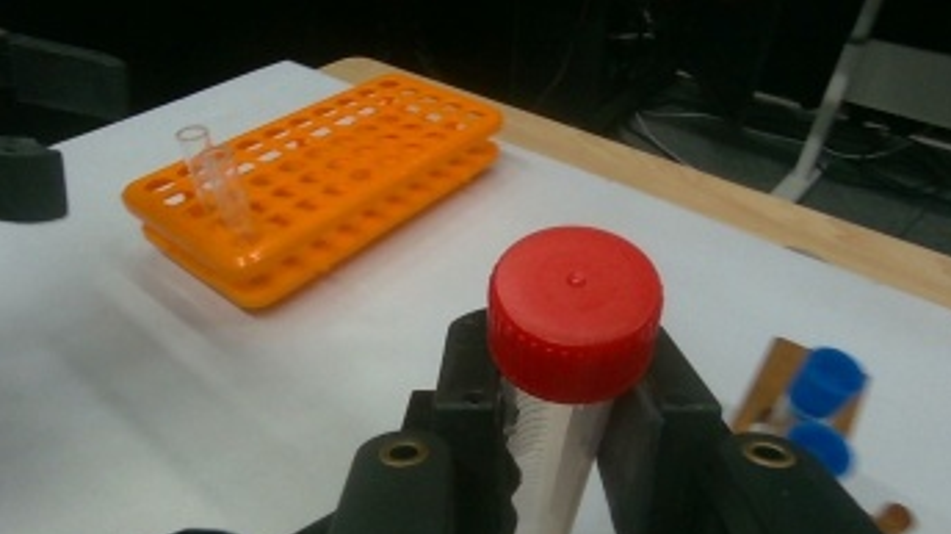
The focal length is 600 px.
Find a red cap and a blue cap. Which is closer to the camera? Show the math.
Red cap: pixel (576, 289), depth ≈ 7.4 cm
Blue cap: pixel (830, 377), depth ≈ 16.3 cm
Comparison: 7.4 < 16.3
Answer: red cap
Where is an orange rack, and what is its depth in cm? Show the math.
Position in the image: (352, 164)
Edges: (171, 257), (493, 110)
Apparent size = √((493 − 171)² + (257 − 110)²) = 354 px
Physical size ≈ 24.6 cm
Distance from the camera = focal length × physical size / apparent size = 600 × 24.6 / 354 = 41.7 cm
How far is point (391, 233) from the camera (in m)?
0.418
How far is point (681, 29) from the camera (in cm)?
190.7
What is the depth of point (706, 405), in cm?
7.4
